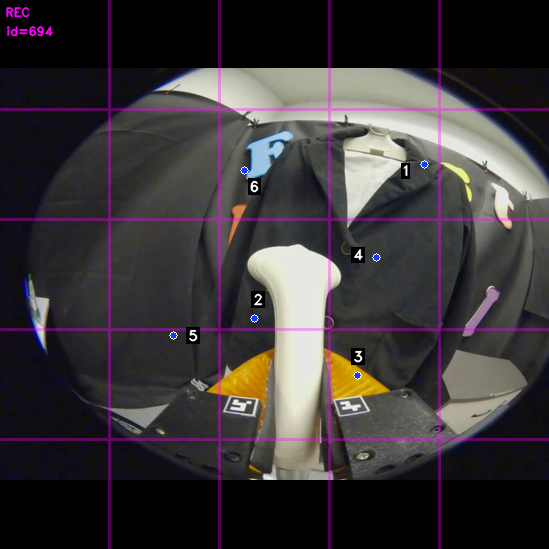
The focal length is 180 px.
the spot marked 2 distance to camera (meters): 0.27
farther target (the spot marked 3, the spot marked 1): spot marked 1
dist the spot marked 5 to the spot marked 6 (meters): 0.90
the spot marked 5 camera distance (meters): 0.69
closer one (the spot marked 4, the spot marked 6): spot marked 4
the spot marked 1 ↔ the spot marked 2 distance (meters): 0.41
